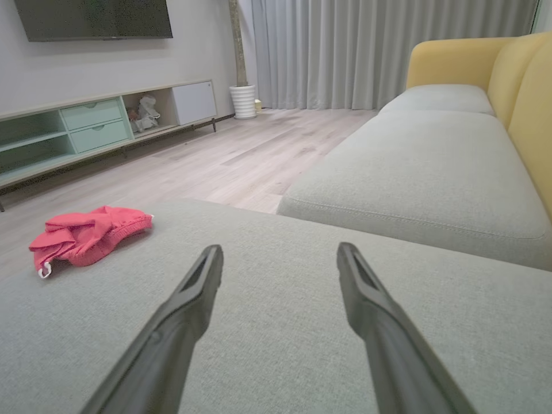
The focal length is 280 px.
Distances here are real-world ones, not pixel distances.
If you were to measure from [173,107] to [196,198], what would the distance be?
1396 millimetres

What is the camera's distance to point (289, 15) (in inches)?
143.42

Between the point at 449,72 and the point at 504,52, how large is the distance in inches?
21.43

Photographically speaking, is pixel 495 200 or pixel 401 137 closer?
pixel 495 200

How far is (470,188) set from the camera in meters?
0.594

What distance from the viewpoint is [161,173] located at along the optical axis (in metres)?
1.970

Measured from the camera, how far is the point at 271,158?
2071 millimetres

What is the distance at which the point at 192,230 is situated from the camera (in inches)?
19.31

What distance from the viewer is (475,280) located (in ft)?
1.080

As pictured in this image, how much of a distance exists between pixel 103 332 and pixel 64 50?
256.6cm

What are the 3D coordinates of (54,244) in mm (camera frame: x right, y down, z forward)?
(-344, 58, 427)

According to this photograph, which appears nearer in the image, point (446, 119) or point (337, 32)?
point (446, 119)

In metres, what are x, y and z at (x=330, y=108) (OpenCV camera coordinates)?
(0.713, -1.293, 3.839)

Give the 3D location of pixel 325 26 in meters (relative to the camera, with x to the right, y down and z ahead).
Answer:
(0.588, -2.134, 3.498)

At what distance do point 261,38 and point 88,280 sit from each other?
425.8 cm

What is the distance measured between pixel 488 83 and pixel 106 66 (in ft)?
9.879

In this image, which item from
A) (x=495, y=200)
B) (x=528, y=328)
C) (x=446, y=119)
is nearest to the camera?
(x=528, y=328)

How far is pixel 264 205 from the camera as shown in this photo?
4.632ft

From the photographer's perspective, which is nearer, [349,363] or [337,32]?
[349,363]

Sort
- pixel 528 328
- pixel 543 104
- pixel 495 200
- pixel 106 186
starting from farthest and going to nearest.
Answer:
pixel 106 186, pixel 543 104, pixel 495 200, pixel 528 328

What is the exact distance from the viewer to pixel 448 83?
2.353 m

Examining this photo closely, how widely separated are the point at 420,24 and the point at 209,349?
12.412 feet

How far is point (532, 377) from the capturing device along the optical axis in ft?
0.697
